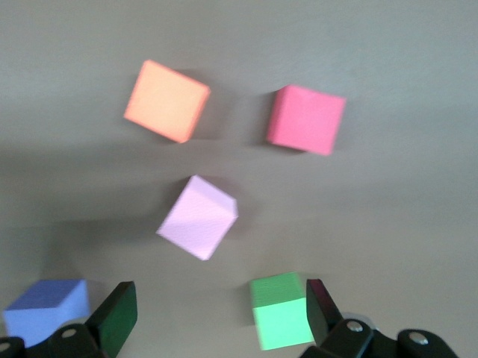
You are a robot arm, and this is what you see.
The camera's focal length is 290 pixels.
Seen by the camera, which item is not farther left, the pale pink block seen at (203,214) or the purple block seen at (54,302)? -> The pale pink block.
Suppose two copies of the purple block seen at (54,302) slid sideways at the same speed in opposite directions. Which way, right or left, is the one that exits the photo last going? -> Right.
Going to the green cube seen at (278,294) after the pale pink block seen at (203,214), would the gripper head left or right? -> Right.
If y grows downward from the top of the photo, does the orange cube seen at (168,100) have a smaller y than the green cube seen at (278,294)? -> Yes.
